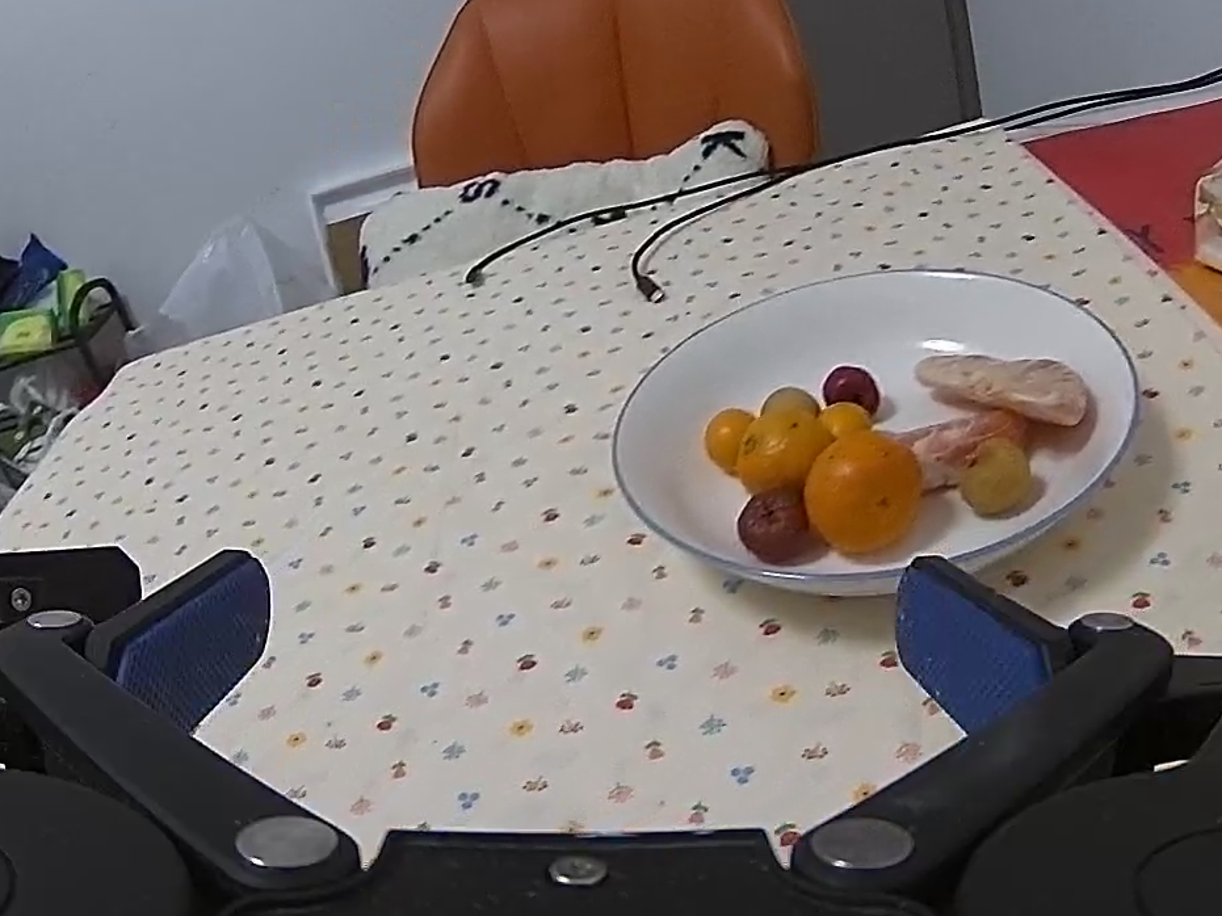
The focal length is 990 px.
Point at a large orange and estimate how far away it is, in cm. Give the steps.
Position in the image: (865, 480)
Endpoints: (821, 535), (909, 448)
Apparent size = sqrt((909 - 821)^2 + (535 - 448)^2) = 124 px
Physical size: about 4.2 cm
Distance from the camera = focal length * physical size / apparent size = 990 * 4.2 / 124 = 33.5 cm
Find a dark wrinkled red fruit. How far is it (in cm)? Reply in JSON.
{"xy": [779, 534], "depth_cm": 33.3}
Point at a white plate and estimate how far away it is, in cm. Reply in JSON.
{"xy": [887, 320], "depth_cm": 43.3}
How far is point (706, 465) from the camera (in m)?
0.399
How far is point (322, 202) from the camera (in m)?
1.909
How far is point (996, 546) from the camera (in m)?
0.271
